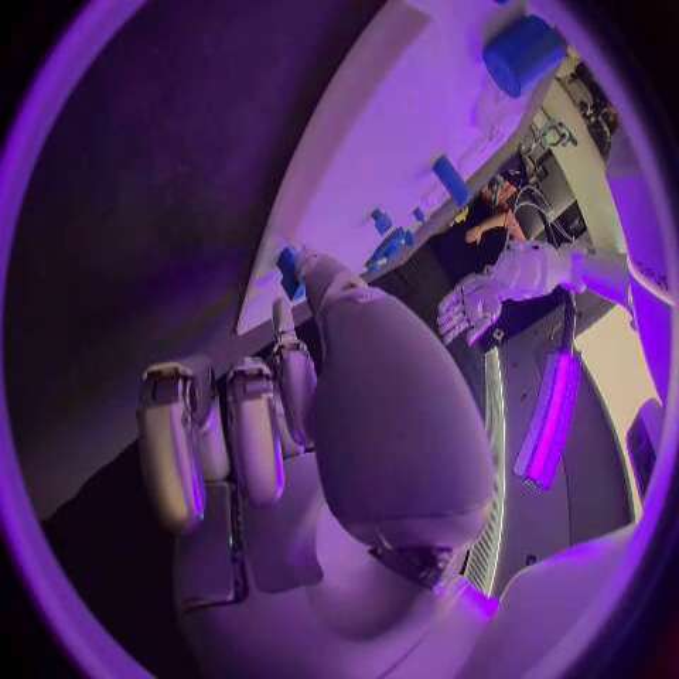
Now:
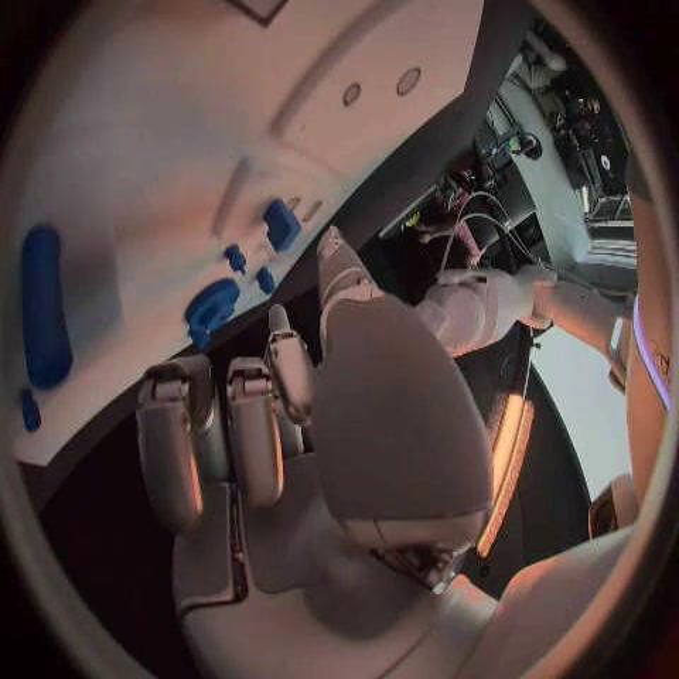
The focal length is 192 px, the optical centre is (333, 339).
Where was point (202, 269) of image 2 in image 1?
[406, 214]
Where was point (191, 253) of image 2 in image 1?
[414, 201]
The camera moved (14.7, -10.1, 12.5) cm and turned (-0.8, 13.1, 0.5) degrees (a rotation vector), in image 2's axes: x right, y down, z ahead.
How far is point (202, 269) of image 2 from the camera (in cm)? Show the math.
In image 1: (406, 214)
Lens distortion: too large to triangulate
Depth ≈ 12.6 cm
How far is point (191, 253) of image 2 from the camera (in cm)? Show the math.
In image 1: (414, 201)
Lens distortion: too large to triangulate
Depth ≈ 10.1 cm
